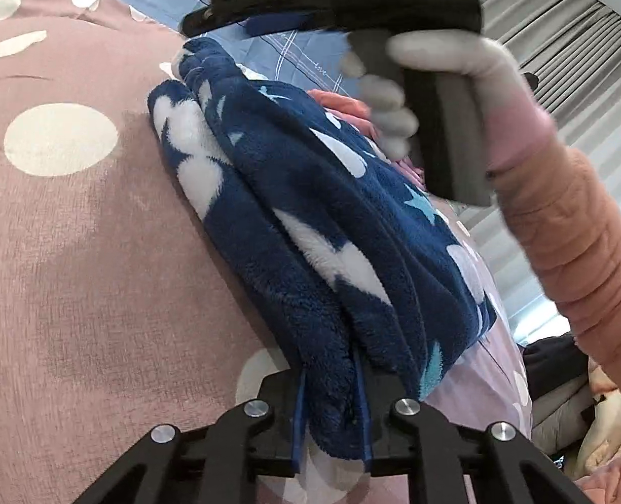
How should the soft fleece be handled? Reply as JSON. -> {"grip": "gentle but firm pinch on a fold", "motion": "lift slowly", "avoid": "snagging the sheet beneath"}
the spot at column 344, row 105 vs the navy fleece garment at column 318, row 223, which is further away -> spot at column 344, row 105
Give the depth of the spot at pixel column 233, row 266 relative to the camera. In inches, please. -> 4.6
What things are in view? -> A navy patterned fleece, a pink sheet with white dots, black gripper jaws, a gloved hand holding a black device, other fabrics and a pale curtain.
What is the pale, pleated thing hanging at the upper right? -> Most likely a curtain.
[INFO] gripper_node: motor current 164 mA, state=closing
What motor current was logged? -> 164 mA
